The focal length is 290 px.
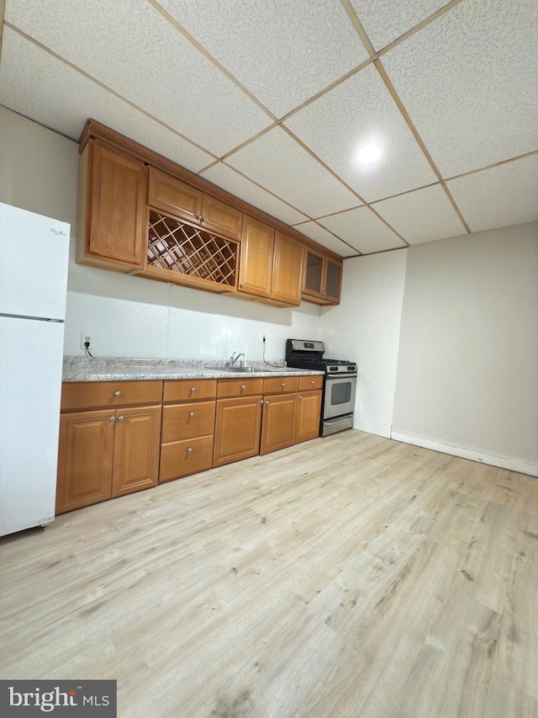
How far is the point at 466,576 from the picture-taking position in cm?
146

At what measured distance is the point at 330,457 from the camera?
9.69 feet

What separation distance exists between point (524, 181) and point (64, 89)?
10.4 feet

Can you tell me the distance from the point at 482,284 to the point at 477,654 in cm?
322

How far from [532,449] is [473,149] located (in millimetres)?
2745

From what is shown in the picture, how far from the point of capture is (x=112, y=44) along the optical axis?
1368 mm

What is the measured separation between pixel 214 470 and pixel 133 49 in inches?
106

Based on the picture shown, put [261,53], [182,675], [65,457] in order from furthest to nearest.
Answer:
[65,457], [261,53], [182,675]

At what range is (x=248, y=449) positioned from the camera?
109 inches

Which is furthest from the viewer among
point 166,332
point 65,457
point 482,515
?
point 166,332

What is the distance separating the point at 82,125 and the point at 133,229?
0.70 m

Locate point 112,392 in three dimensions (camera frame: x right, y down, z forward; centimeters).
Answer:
(-101, 22, 184)

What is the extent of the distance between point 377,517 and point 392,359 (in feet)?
7.62

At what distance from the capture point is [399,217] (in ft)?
9.52

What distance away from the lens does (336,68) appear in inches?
55.8

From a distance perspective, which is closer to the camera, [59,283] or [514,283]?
[59,283]

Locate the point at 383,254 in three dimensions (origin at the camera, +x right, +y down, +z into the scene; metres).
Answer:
(1.56, -1.41, 3.88)

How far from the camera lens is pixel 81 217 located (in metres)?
2.04

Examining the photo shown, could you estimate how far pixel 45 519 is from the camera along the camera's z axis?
157 centimetres

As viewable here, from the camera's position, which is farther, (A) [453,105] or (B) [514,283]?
(B) [514,283]

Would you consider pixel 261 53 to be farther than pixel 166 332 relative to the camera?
No

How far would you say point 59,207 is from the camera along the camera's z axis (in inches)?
81.3

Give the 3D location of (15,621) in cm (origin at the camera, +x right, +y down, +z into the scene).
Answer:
(-96, 99, 108)
